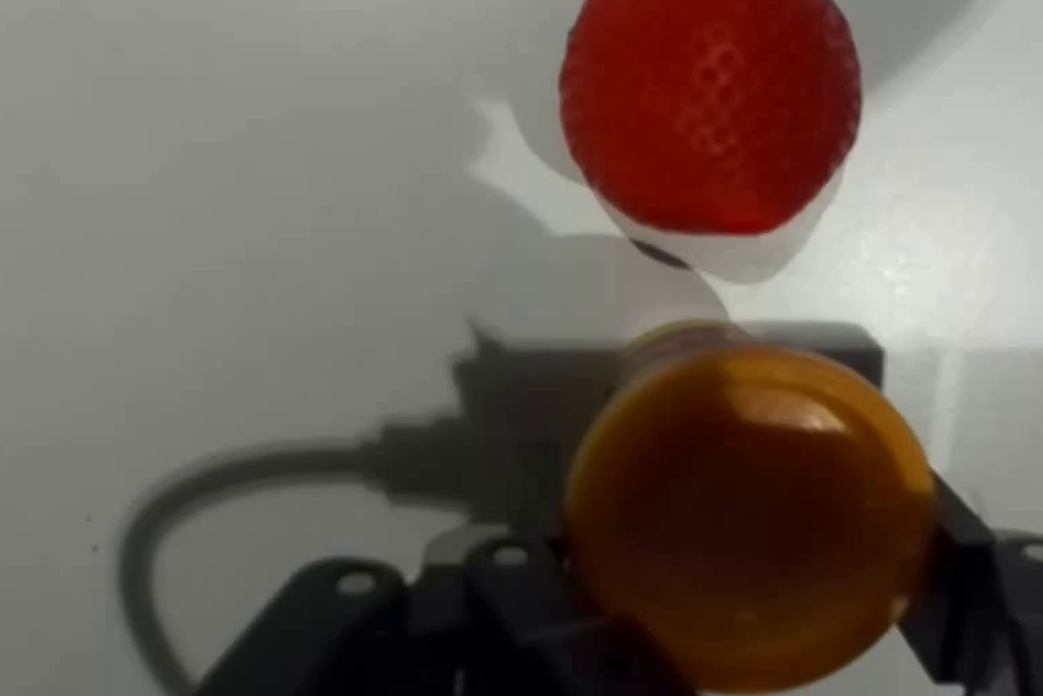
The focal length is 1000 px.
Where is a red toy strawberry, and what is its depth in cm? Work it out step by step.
Location: (712, 87)
Edges: (571, 28), (845, 159)
Size in the image = sqrt((845 - 571)^2 + (159 - 28)^2) = 304 px
Physical size: about 4.4 cm
Distance from the camera = focal length * physical size / size in the image = 1000 * 4.4 / 304 = 14.5 cm
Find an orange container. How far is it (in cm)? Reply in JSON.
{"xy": [746, 508], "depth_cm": 14.5}
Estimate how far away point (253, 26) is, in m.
0.18
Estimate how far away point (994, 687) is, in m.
0.11
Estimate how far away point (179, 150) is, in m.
0.18
